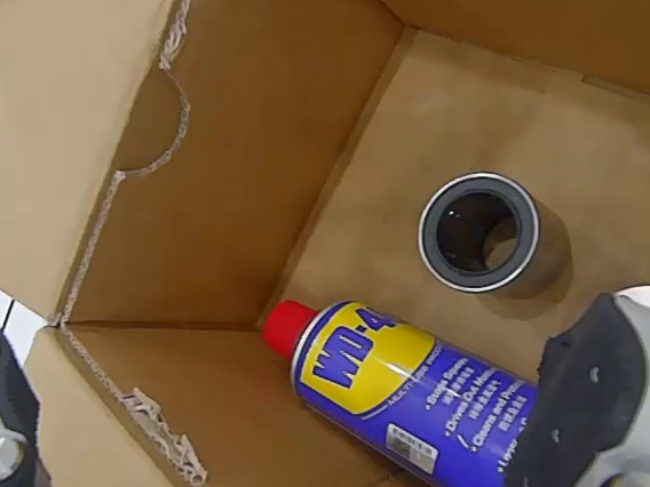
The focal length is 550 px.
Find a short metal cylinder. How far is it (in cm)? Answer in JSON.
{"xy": [486, 237], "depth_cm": 27.8}
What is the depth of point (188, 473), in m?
0.216
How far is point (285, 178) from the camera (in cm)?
32.7
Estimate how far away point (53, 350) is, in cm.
26.4
